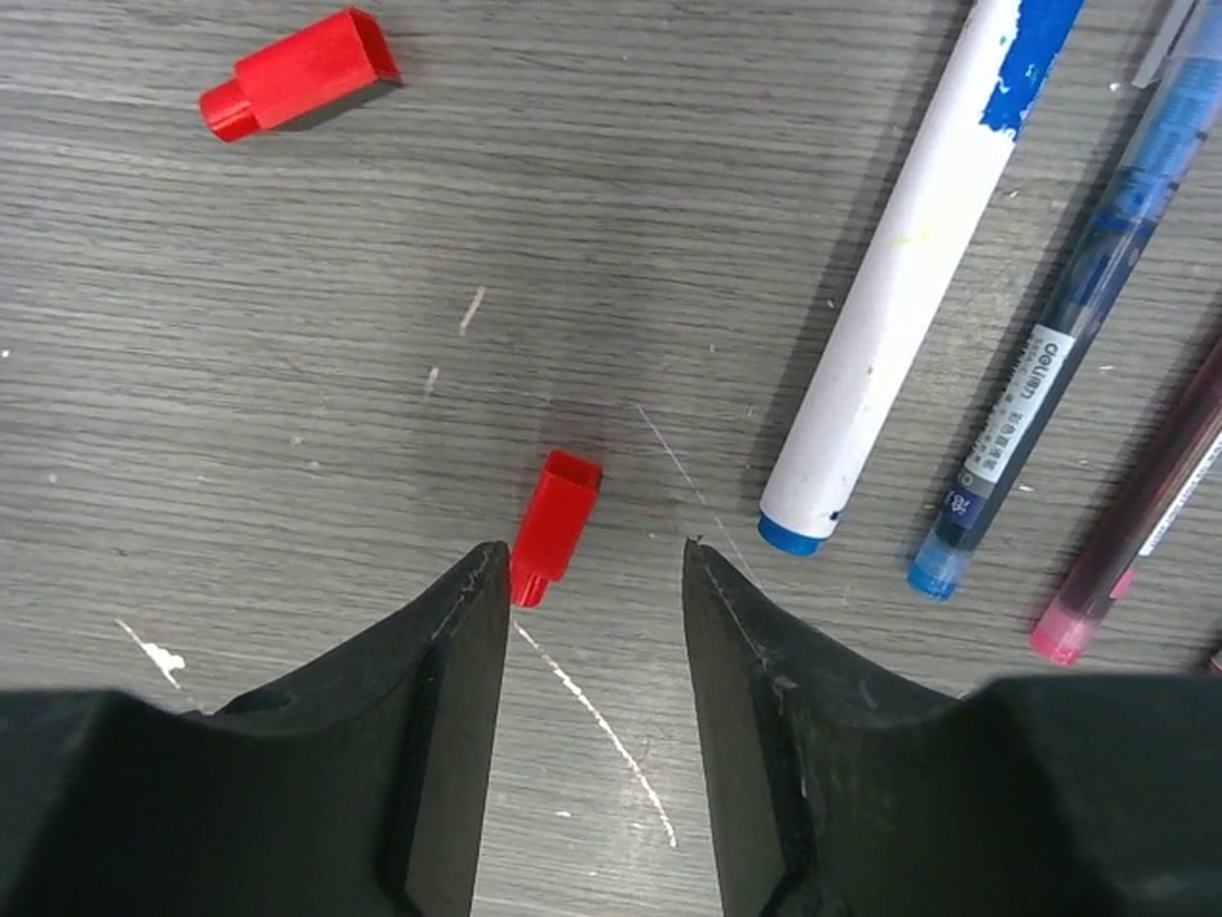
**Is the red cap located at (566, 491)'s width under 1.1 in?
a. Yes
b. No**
a

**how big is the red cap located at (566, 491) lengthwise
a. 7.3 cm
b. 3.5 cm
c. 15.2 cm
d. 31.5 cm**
b

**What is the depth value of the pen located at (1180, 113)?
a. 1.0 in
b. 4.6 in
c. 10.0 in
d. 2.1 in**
b

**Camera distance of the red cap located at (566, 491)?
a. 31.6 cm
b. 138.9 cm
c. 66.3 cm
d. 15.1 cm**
d

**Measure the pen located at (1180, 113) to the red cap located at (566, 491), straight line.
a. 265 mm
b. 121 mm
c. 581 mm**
b

